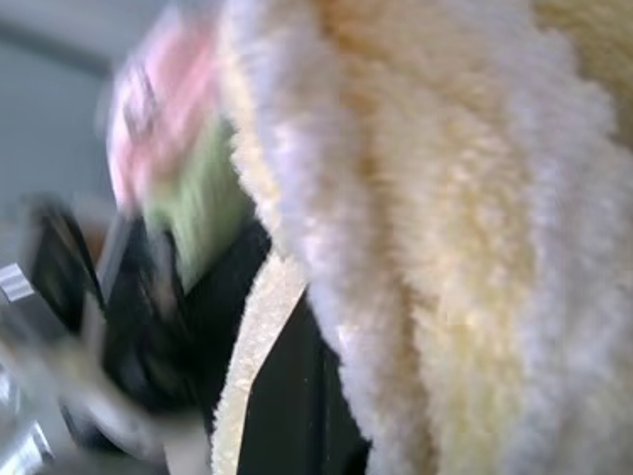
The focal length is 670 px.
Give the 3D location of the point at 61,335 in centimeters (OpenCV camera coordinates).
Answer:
(-9.1, 3.5, 24.3)

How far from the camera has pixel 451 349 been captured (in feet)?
0.19

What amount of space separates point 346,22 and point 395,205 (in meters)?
0.02

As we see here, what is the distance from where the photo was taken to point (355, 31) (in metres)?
0.06

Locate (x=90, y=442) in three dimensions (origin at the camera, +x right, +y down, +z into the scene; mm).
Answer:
(-93, 84, 283)

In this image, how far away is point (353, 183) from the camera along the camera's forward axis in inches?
2.31

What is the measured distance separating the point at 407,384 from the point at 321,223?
0.02 metres

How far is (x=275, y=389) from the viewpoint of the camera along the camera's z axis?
62mm

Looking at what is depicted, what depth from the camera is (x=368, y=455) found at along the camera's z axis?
2.33 inches

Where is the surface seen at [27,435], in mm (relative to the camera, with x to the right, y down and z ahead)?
(-126, 86, 300)

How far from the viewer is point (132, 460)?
0.29 m

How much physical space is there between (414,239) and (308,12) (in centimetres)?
2.3

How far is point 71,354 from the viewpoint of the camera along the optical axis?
247 mm

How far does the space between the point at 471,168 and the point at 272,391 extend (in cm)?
2.7

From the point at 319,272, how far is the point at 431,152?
0.01 meters

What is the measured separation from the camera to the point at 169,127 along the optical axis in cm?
46.3

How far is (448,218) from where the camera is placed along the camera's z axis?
57 millimetres

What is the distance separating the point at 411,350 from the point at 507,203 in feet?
0.05
